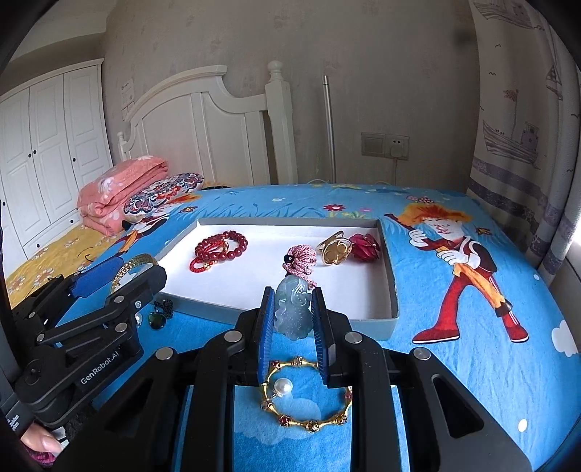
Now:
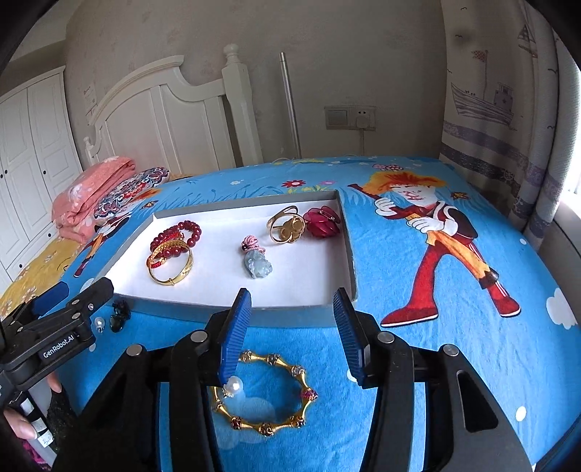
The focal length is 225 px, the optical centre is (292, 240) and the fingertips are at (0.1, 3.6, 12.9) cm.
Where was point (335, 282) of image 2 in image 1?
[375, 302]
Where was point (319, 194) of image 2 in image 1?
[361, 222]
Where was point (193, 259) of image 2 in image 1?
[238, 268]
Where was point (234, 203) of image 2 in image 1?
[279, 220]
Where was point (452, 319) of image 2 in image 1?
[471, 341]
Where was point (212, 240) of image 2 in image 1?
[257, 252]
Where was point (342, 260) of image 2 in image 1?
[382, 284]
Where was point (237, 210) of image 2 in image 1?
[282, 228]
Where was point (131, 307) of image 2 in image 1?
[175, 306]
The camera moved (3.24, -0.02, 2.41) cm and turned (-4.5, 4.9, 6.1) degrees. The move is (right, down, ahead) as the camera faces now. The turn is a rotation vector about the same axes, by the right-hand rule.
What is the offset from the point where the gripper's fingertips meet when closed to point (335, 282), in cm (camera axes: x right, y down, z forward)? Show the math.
Same point in image 1: (375, 302)
Lens distortion: too large to triangulate
Depth by eye ≈ 19.5 cm
Right of the camera ≈ 3.8 cm
Down from the camera ≈ 3.8 cm
From the fingertips = (right, down, depth) − fingertips = (3.8, 3.8, 19.5) − (0.1, 3.6, 12.9) = (3.7, 0.2, 6.6) cm
Between the fingers? no
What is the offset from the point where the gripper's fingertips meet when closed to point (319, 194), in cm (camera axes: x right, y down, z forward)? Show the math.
Same point in image 1: (361, 222)
Lens distortion: too large to triangulate
Depth by eye ≈ 27.9 cm
Right of the camera = (x − centre x) × depth / focal length = (319 − 292) × 27.9 / 225 = 3.3 cm
Down from the camera = (y − centre y) × depth / focal length = (194 − 240) × 27.9 / 225 = -5.7 cm
From the fingertips = (right, down, depth) − fingertips = (3.3, -5.7, 27.9) − (0.1, 3.6, 12.9) = (3.2, -9.3, 15.0) cm
Between the fingers? no
